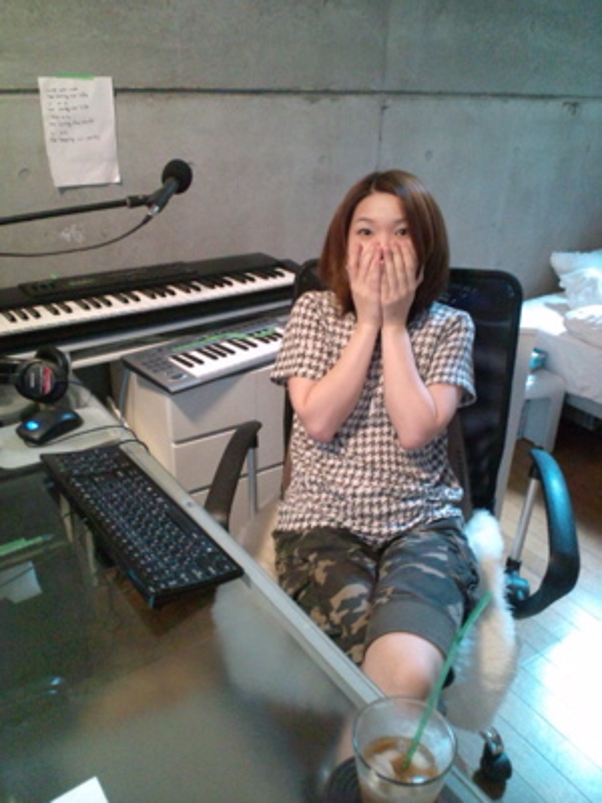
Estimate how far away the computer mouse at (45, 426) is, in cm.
127.4
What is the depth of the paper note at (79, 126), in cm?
180.4
